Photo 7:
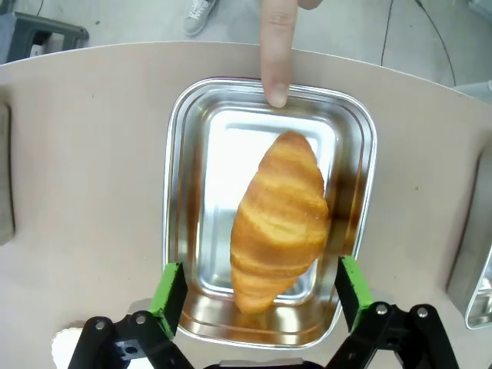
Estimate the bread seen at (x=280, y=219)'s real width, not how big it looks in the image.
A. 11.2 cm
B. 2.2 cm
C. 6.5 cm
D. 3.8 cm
C.
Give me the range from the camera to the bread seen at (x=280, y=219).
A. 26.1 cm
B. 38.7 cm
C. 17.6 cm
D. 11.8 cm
C.
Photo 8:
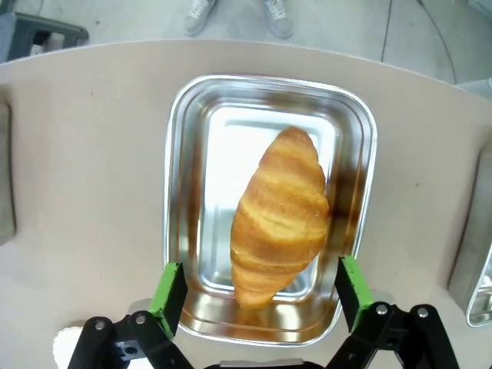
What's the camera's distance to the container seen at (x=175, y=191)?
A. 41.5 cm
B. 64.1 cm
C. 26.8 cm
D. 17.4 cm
D.
